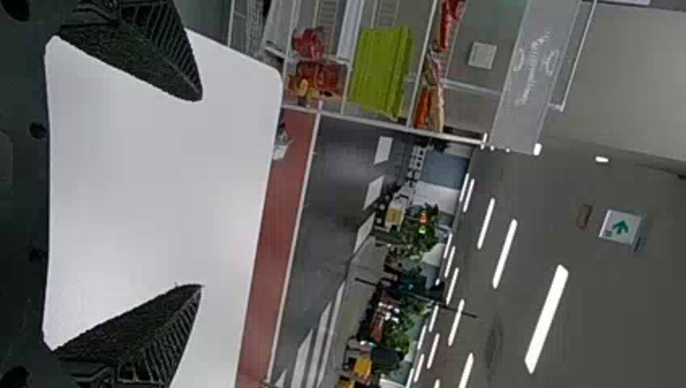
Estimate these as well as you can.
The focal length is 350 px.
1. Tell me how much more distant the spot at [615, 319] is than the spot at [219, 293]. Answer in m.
~2.26 m.
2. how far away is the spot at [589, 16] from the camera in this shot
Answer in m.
~1.71 m.
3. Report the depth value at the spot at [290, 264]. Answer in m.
~3.45 m.
